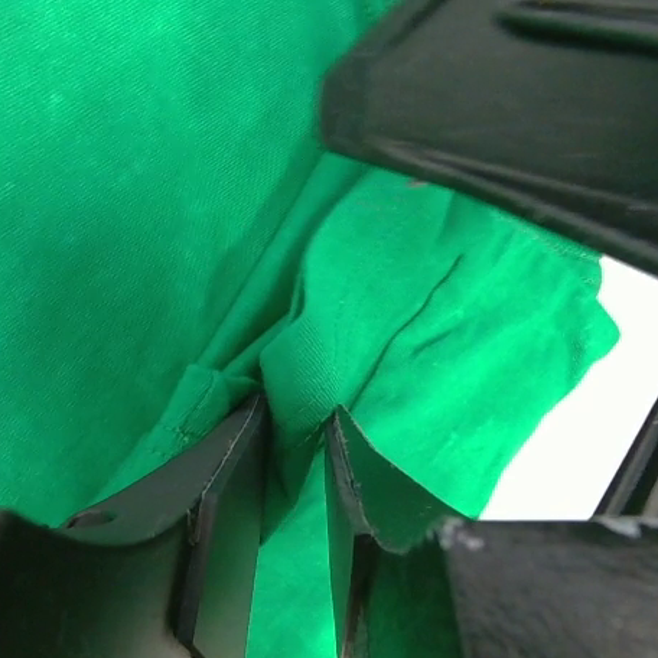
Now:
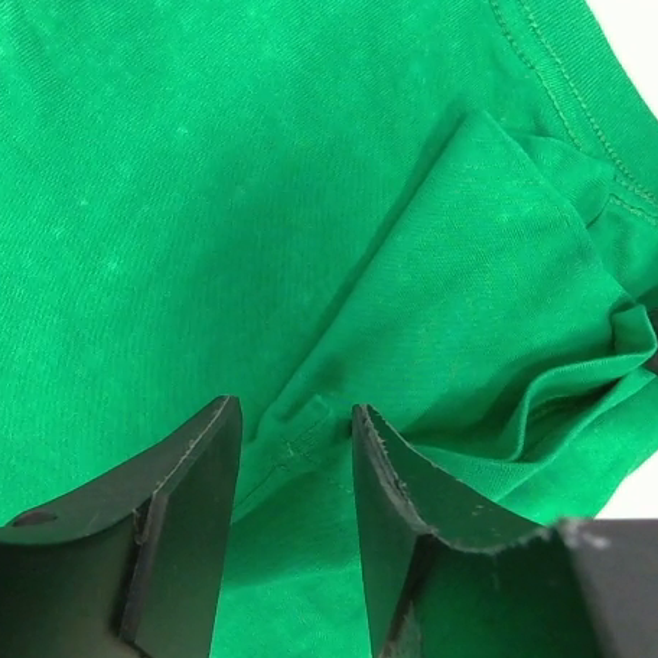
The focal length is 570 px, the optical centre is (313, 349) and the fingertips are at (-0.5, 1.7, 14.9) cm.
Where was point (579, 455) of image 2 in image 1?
[466, 452]
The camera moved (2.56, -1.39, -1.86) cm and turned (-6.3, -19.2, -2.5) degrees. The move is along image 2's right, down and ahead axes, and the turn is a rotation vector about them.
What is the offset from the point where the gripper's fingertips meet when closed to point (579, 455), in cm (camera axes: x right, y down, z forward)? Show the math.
Match in image 1: (466, 452)
Lens distortion: small
Without the rotation = (466, 452) rotated by (6.3, 19.2, 2.5) degrees = (692, 411)
Parallax in x = 692 - 579 = 113 px
Pixels from centre = 692 - 313 = 379 px
Depth = (focal length * move right - pixels from centre * move ahead) / parallax = (570 * 2.56 - 379 * (-1.86)) / 113 = (1459.2 - (-704.94)) / 113 = 2164.14 / 113 = 19.2 cm
Right of the camera = (x - centre x) * depth / focal length = (579 - 313) * 19.2 / 570 = 9.0 cm
Down from the camera = (y - centre y) * depth / focal length = (455 - 349) * 19.2 / 570 = 3.6 cm
Offset = (right, down, depth) - fingertips = (9.0, 3.6, 19.2) - (-0.5, 1.7, 14.9) = (9.5, 1.9, 4.3) cm
Between the fingers? no
